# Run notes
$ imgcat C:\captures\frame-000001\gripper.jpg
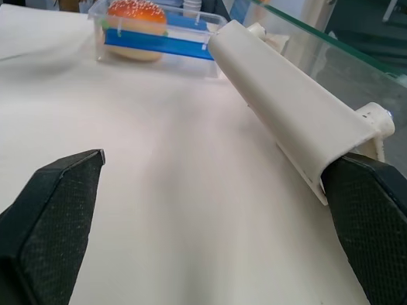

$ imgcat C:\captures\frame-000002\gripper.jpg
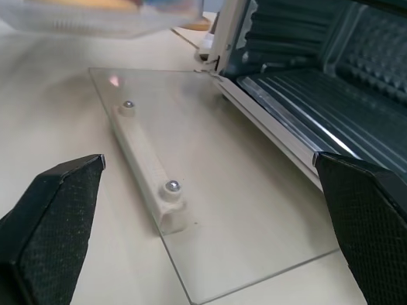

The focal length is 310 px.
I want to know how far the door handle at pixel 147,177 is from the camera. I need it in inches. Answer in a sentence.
The door handle at pixel 147,177 sits 8.5 inches from the camera.

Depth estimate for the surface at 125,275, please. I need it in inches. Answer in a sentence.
From where the picture was taken, the surface at 125,275 is about 6.9 inches away.

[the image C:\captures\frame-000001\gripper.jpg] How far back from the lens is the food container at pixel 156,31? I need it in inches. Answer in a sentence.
The distance from the camera to the food container at pixel 156,31 comes out to 15.8 inches.

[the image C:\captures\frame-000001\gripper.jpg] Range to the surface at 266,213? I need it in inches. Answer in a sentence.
The camera sees the surface at 266,213 at a depth of 9.5 inches.

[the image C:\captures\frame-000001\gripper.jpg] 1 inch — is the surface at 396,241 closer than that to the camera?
no

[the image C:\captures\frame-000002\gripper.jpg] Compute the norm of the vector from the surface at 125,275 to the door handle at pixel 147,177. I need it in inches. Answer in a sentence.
The door handle at pixel 147,177 lies at a distance from the surface at 125,275 of about 2.6 inches.

